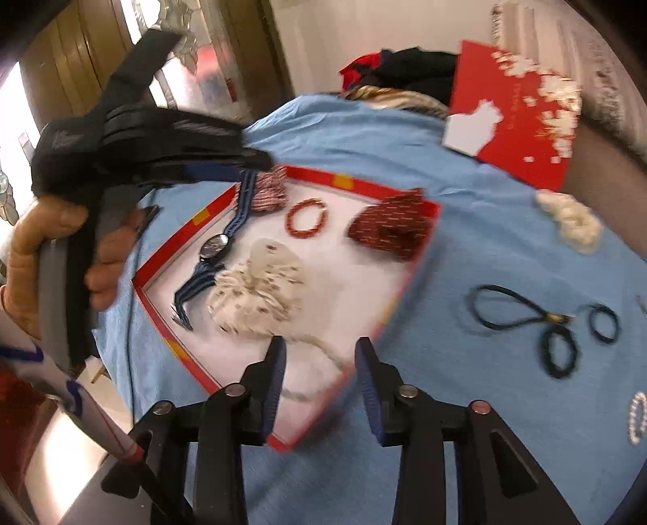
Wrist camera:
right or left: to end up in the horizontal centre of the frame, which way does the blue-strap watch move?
right
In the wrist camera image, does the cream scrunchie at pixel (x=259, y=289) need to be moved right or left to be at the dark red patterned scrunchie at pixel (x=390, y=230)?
right
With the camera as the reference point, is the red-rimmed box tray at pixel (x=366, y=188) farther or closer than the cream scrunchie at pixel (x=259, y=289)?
farther
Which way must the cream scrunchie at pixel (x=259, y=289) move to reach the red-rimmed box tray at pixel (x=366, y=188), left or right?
right
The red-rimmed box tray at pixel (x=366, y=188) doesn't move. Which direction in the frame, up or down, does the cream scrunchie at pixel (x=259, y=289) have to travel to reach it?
up
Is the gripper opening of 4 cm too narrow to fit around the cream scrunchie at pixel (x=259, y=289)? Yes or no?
yes
